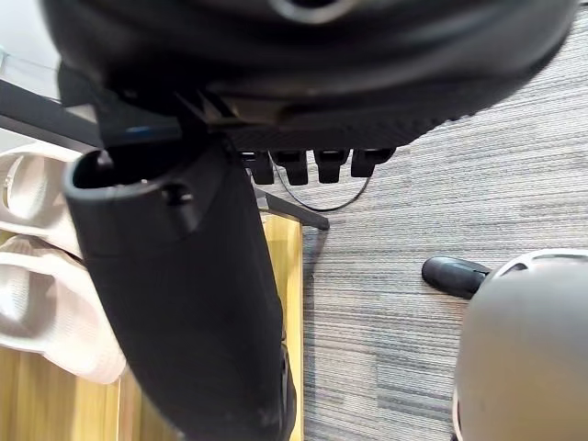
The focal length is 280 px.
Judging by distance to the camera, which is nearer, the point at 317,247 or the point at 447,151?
the point at 447,151

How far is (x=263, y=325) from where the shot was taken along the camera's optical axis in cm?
6.0

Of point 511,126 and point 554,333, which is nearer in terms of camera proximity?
point 554,333

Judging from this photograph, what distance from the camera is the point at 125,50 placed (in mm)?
41

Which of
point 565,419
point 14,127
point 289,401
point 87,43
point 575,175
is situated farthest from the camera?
point 575,175

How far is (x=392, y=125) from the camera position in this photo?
6.1cm

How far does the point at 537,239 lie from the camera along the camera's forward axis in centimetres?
47.6

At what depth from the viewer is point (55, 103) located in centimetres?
18.6

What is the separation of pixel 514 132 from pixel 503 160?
5.5 centimetres

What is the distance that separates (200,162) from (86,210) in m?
0.020

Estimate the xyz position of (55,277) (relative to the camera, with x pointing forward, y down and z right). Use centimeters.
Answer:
(22.0, 4.4, -19.9)

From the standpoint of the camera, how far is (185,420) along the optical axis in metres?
0.057

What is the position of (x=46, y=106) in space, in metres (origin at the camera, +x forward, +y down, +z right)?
(0.180, -0.079, -0.170)

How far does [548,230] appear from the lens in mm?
472

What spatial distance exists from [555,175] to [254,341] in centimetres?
62.8

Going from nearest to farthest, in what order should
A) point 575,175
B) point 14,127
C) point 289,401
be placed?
point 289,401, point 14,127, point 575,175

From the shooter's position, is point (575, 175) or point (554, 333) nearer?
point (554, 333)

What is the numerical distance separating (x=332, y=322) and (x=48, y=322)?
497mm

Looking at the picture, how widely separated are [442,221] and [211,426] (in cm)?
56.8

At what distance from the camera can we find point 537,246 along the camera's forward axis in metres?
0.475

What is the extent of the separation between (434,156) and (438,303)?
292mm

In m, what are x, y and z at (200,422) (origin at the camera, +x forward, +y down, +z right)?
(0.058, 0.042, -0.021)

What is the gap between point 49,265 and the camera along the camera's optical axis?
0.724ft
